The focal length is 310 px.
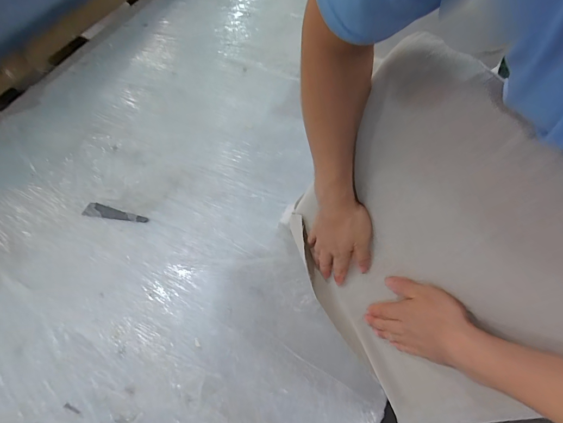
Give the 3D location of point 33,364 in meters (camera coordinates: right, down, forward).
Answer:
(-0.450, 0.276, 0.543)

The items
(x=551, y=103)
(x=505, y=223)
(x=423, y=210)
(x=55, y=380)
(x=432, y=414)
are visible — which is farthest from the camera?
(x=55, y=380)

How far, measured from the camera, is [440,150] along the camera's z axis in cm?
35.8

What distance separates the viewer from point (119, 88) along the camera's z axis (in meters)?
0.87

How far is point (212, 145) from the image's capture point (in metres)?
0.77

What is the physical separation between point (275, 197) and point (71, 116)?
0.62m

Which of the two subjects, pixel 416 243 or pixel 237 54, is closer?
pixel 416 243

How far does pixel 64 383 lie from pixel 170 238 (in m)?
0.31

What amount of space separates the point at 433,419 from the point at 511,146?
1.326 ft

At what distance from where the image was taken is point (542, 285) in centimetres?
31.7

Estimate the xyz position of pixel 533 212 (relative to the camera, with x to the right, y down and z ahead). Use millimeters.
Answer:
(250, 1, 312)

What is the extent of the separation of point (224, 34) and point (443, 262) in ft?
3.14

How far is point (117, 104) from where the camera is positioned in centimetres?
83.8

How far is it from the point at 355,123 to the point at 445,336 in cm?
28.7

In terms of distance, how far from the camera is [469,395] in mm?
414

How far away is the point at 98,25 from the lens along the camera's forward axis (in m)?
0.99

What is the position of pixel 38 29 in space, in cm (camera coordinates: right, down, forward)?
(-78.7, -58.8, 96.8)

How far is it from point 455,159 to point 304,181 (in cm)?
38.7

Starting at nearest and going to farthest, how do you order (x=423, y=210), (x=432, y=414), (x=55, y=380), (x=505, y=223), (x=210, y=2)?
1. (x=505, y=223)
2. (x=423, y=210)
3. (x=432, y=414)
4. (x=55, y=380)
5. (x=210, y=2)

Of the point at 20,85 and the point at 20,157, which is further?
the point at 20,85

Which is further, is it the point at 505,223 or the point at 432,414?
the point at 432,414

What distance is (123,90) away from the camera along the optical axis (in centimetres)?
86.5

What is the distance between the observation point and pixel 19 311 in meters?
0.59
